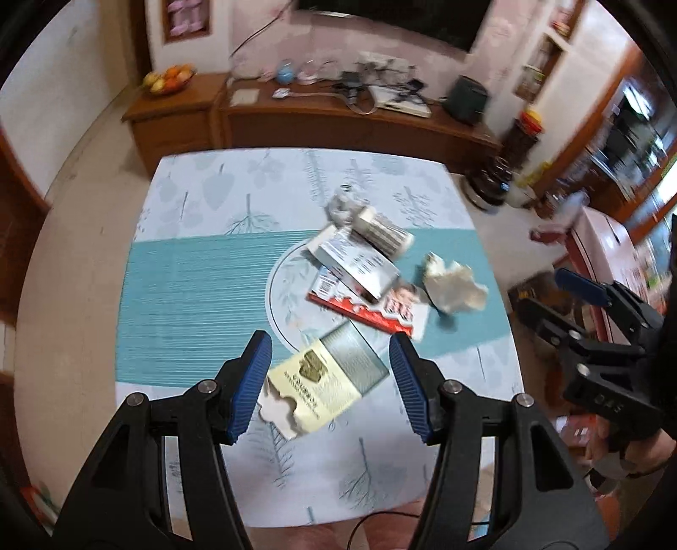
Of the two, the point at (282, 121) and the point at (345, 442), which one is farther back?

The point at (282, 121).

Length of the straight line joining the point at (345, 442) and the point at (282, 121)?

138.2 cm.

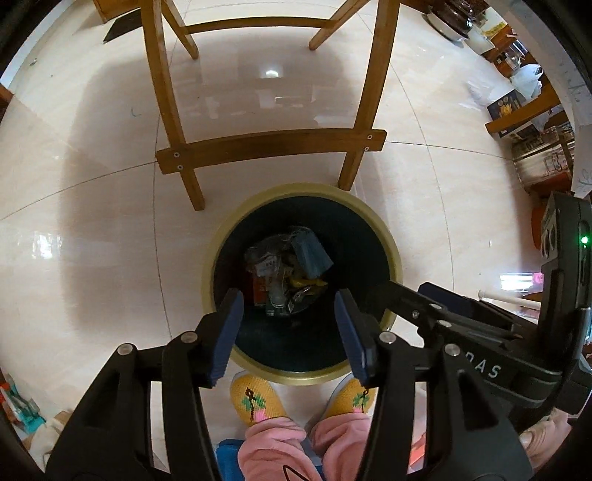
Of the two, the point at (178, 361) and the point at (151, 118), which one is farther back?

The point at (151, 118).

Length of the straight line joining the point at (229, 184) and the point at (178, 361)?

50.2 cm.

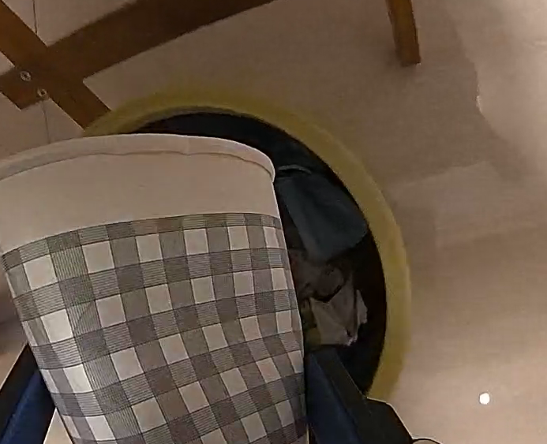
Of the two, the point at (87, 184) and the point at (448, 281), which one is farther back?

The point at (448, 281).

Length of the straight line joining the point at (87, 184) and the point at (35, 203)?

1.1 cm.

